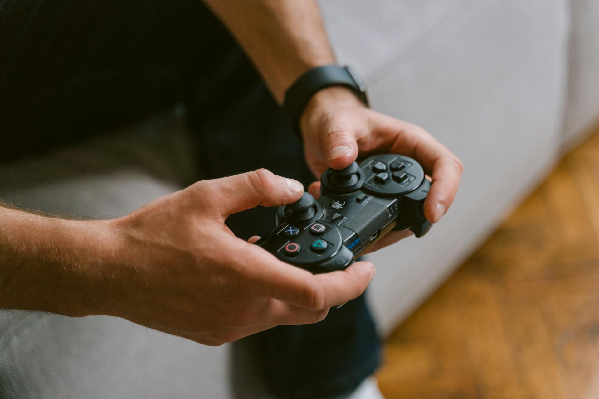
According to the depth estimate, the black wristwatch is 65 cm from the camera.
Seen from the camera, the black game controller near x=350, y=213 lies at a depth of 54 cm.
